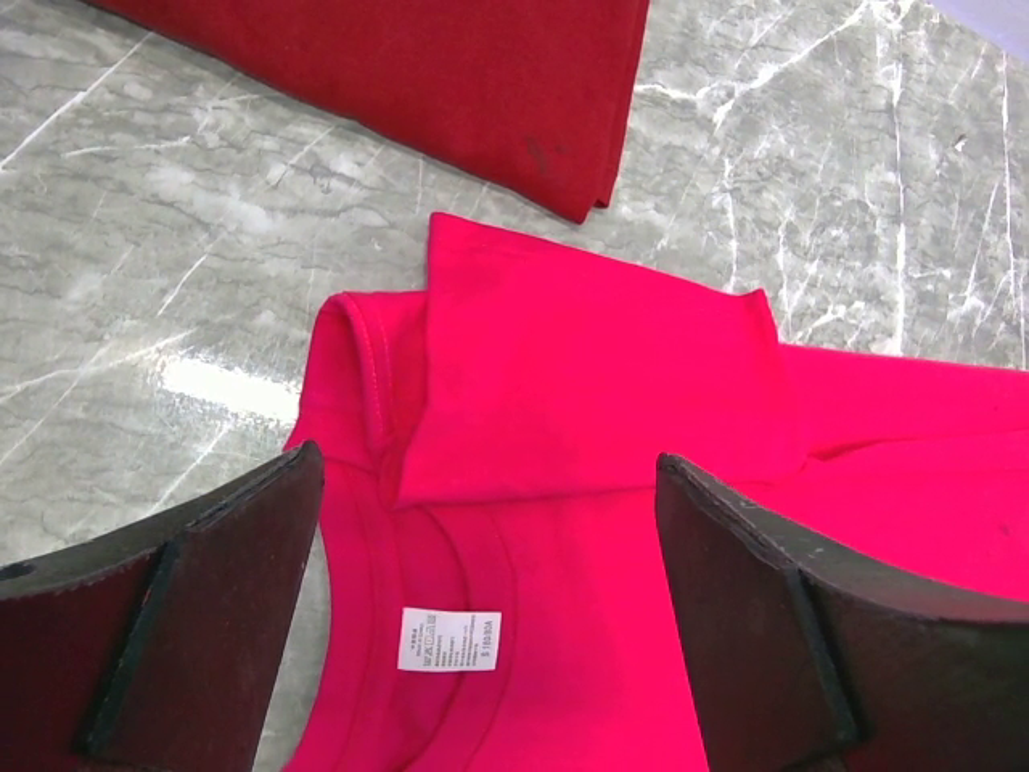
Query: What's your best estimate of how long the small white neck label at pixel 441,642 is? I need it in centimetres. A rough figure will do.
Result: 4 centimetres
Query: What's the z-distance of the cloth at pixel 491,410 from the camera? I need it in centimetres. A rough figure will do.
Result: 26 centimetres
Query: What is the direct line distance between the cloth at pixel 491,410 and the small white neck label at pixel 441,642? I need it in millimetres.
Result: 99 millimetres
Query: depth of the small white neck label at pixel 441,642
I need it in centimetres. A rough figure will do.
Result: 26 centimetres
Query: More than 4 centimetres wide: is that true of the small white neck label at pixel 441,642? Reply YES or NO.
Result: NO
